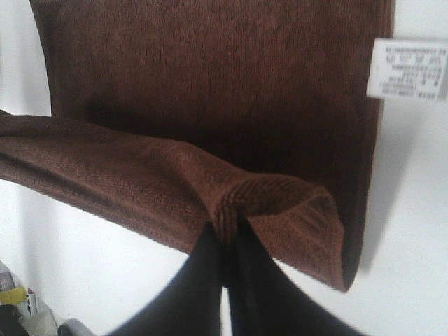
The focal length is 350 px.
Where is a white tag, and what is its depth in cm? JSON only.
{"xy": [408, 68], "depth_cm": 15.3}
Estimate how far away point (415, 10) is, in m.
0.148
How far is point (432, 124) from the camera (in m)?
0.150
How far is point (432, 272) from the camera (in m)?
0.159
